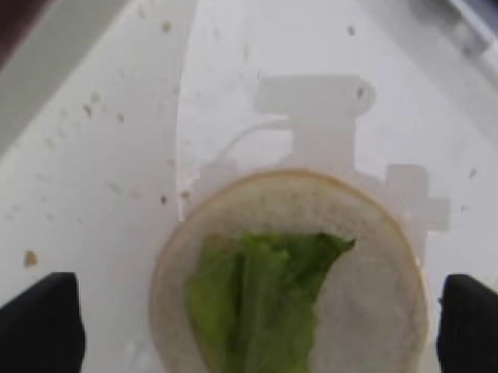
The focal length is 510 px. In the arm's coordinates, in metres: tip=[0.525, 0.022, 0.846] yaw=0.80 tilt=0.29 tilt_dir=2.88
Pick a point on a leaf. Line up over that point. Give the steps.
Leaf: pixel (257, 328)
Spot straight below the gripper: (275, 274)
Offset right in the image ≈ -0.005 m
Offset up in the image ≈ -0.018 m
Image right, in the arm's axes = (cos(yaw), sin(yaw)) = (cos(0.80), sin(0.80)) = (0.697, 0.717)
Image up, in the arm's axes = (-sin(yaw), cos(yaw)) = (-0.717, 0.697)
Move = offset right × image right + offset up × image up = -0.005 × (0.697, 0.717) + (-0.018) × (-0.717, 0.697) = (0.009, -0.016) m
New position = tip + move = (0.525, 0.022) + (0.009, -0.016) = (0.534, 0.006) m
Length of the move = √(0.009² + (-0.016)²) = 0.018 m
Already lined up (within 0.02 m)? 0.018 < 0.02, so yes
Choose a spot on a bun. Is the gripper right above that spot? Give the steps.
Bun: pixel (375, 303)
Spot straight below the gripper: (275, 274)
Offset right in the image ≈ 0.031 m
Offset up in the image ≈ -0.017 m
Image right, in the arm's axes = (cos(yaw), sin(yaw)) = (cos(0.80), sin(0.80)) = (0.697, 0.717)
Image up, in the arm's axes = (-sin(yaw), cos(yaw)) = (-0.717, 0.697)
Move = offset right × image right + offset up × image up = 0.031 × (0.697, 0.717) + (-0.017) × (-0.717, 0.697) = (0.034, 0.010) m
New position = tip + move = (0.525, 0.022) + (0.034, 0.010) = (0.559, 0.032) m
Length of the move = √(0.034² + 0.010²) = 0.035 m
Lined up (within 0.02 m)? 0.035 ≥ 0.02, so no
